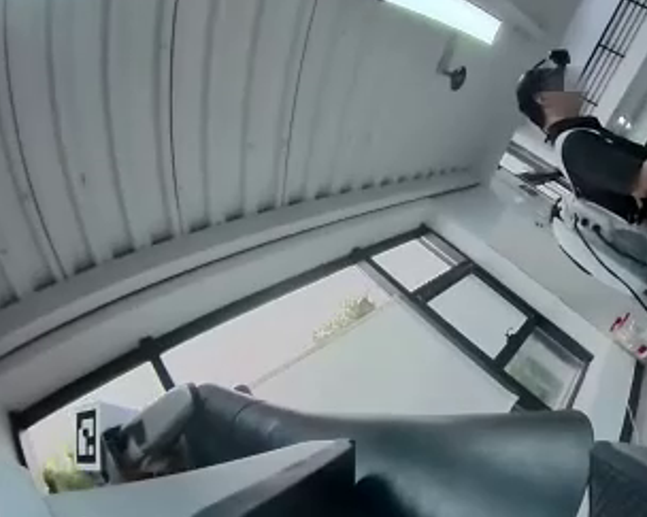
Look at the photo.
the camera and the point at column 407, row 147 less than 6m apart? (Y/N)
Y
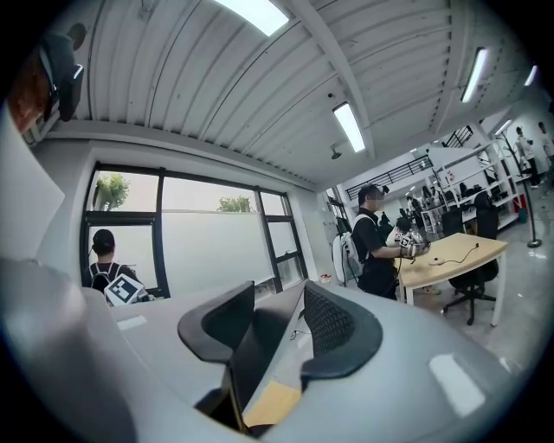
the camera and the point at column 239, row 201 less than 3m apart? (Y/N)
Y
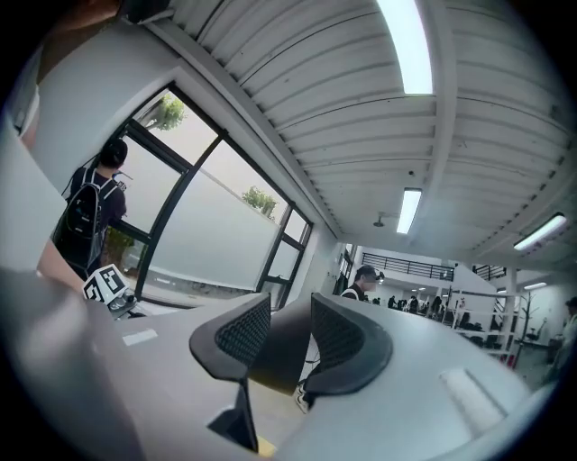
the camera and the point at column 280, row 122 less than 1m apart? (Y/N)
N
